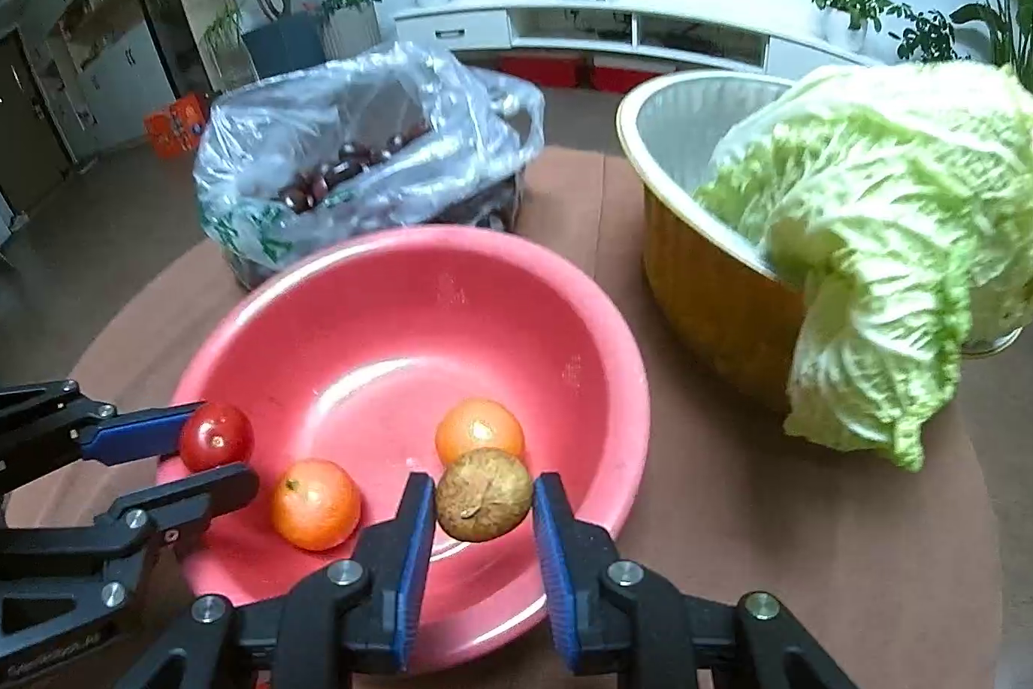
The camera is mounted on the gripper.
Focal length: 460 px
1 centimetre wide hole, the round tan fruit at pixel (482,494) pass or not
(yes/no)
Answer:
No
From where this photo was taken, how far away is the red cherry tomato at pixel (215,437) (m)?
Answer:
0.141
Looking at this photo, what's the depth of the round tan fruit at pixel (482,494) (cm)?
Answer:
11.2
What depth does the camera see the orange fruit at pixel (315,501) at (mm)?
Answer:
169
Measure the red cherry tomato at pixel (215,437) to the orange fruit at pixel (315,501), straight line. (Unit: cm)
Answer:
4.8
